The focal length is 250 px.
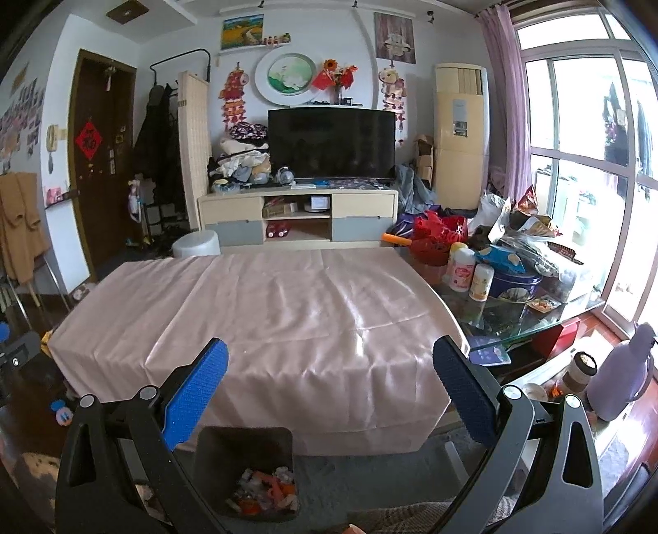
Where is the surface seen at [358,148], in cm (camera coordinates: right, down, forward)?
(25.6, -104.0, 197.5)

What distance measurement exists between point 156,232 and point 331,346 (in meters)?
2.381

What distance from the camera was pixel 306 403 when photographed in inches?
15.28

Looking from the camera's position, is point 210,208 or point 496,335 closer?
point 496,335

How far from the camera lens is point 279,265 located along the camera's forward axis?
73.3 centimetres

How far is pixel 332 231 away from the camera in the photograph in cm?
185.1

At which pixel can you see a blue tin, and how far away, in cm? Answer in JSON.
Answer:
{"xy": [514, 284], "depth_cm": 50.5}

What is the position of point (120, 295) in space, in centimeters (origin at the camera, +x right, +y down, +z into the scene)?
(-60.7, 7.2, 55.4)

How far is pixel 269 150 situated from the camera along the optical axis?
6.161 ft

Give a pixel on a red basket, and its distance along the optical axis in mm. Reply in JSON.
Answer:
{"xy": [438, 236], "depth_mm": 699}

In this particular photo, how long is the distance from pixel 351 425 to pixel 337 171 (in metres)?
1.968

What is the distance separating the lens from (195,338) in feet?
1.412

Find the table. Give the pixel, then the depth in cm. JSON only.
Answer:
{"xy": [263, 325], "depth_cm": 48.0}

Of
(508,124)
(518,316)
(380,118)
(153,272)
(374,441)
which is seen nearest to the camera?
(374,441)

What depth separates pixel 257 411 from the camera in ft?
1.300

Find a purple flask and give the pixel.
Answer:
(623, 370)

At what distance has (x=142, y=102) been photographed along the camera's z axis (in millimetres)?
1580

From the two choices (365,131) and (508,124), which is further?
(365,131)

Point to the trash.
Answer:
(265, 491)

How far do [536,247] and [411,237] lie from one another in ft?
1.279

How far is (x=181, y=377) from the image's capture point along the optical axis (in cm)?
8.1

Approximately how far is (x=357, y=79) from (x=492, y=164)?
4.576 feet
